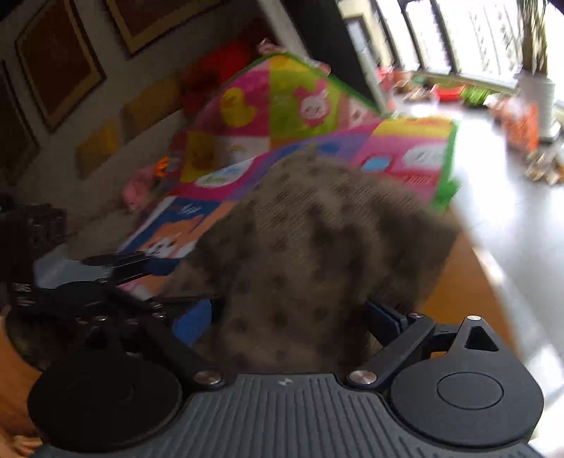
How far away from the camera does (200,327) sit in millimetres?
120

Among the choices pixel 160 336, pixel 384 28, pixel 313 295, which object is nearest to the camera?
pixel 160 336

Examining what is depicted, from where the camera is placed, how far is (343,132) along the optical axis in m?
0.447

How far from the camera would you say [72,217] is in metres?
1.451

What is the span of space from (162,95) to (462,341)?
1648 millimetres

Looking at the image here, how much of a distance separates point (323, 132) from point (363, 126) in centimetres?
25.8

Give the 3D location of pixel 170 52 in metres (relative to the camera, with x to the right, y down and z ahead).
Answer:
(-0.683, -1.105, 1.154)

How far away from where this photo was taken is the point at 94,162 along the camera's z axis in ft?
4.565

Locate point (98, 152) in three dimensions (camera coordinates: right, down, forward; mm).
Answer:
(-1257, -579, 1367)

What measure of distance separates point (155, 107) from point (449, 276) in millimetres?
1617

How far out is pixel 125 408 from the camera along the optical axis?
40 mm

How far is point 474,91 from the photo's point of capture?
1.528 metres

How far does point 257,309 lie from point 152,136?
1468 mm

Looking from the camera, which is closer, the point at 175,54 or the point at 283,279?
the point at 283,279

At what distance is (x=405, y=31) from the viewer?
86.76 inches

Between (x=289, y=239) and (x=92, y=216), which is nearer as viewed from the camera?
(x=289, y=239)

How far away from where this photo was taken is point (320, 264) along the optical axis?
6.59 inches

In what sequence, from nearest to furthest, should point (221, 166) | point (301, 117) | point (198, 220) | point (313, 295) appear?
1. point (313, 295)
2. point (198, 220)
3. point (301, 117)
4. point (221, 166)

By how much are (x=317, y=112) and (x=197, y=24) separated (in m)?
1.162

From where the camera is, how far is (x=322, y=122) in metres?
0.666

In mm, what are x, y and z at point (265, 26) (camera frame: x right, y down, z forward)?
(-86, -904, 845)

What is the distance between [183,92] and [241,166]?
111.1 cm

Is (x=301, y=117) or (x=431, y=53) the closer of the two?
(x=301, y=117)
